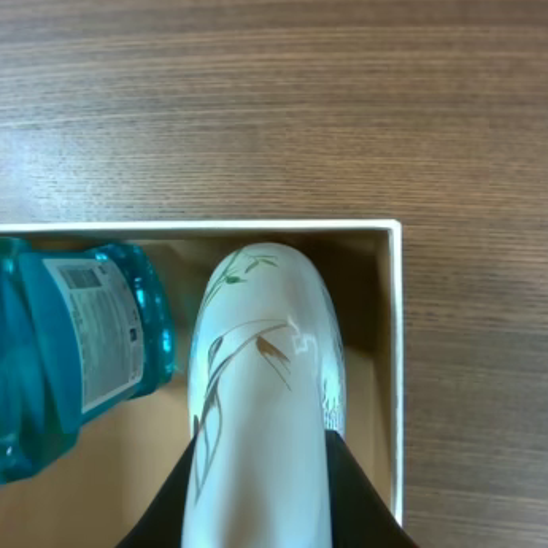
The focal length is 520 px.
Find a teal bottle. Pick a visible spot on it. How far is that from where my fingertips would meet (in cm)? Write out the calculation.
Where the fingertips would meet: at (280, 449), depth ~ 9.5 cm
Teal bottle: at (61, 312), depth ~ 17.0 cm
Forward = object depth - fingertip depth = 17.0 - 9.5 = 7.5 cm
Right of the fingertips ~ -7.3 cm
Down from the fingertips ~ -1.8 cm
Total distance = sqrt(forward**2 + right**2 + down**2) = sqrt(7.5**2 + (-7.3)**2 + (-1.8)**2) = 10.6 cm
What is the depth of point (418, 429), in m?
0.26
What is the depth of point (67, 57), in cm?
28.2
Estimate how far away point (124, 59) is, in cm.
27.8
